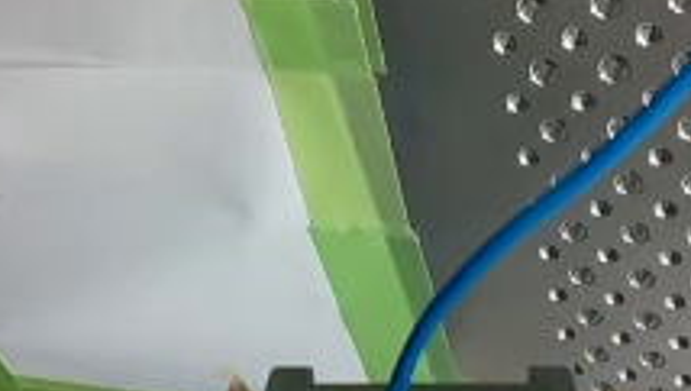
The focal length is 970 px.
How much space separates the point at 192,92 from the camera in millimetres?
348

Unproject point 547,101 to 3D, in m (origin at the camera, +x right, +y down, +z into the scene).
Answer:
(0.060, -0.028, 0.289)

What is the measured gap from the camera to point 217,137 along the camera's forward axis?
0.357 meters

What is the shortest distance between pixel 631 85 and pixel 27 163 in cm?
26.6

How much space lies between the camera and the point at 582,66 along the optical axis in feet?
0.907

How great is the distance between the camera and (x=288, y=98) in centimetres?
32.8

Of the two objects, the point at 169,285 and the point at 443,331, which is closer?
the point at 443,331

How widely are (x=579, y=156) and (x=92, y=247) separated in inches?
9.38

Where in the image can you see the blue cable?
(666,92)

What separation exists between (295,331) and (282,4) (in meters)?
0.160

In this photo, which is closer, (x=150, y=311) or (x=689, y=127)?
(x=689, y=127)

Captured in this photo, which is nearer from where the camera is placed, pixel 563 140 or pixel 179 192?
pixel 563 140

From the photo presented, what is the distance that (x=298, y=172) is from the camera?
34.9cm

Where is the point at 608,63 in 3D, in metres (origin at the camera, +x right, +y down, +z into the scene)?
(0.073, -0.037, 0.272)

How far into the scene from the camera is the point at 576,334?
1.144 ft

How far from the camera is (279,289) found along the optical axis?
0.400m

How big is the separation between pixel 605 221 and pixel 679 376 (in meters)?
0.076

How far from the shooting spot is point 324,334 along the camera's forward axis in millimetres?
409
